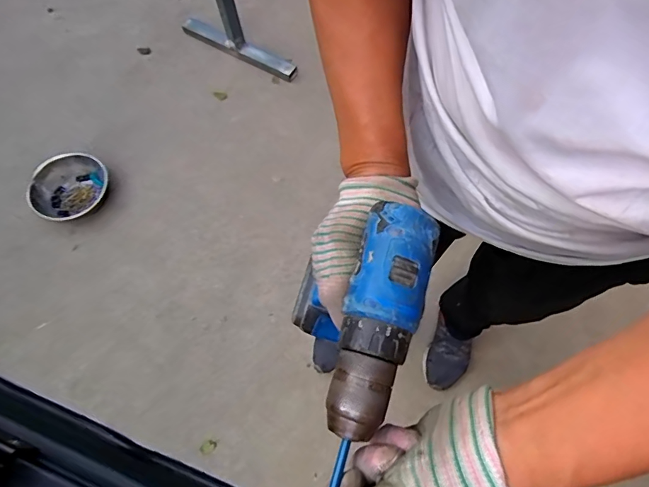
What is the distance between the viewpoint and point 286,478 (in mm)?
1093

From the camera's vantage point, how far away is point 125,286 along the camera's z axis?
1.318m

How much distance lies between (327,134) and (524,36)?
132.0cm

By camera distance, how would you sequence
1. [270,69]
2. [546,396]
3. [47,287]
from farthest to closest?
[270,69] → [47,287] → [546,396]

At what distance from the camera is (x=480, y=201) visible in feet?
1.219

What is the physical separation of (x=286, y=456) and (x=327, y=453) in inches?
4.15

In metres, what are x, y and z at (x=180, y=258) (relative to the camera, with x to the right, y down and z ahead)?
(-0.444, 0.045, 1.359)

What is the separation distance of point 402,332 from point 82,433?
0.259m

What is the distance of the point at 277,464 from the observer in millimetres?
1111

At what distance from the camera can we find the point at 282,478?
1095mm

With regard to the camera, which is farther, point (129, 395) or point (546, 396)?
point (129, 395)

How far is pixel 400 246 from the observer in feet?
0.922

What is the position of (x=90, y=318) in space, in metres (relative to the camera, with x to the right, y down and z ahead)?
(-0.669, 0.216, 1.275)

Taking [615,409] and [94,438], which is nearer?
[615,409]

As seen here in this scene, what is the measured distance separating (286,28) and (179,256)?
0.976m

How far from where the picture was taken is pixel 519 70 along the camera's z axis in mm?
208

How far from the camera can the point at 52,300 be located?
131.4cm

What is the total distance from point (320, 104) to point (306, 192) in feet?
1.215

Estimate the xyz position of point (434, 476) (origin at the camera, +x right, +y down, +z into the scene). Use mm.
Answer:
(59, 123, 226)

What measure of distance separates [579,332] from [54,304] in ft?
4.846

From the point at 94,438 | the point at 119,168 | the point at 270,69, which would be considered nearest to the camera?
the point at 94,438

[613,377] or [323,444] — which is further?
[323,444]

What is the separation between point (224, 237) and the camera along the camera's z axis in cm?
137.8
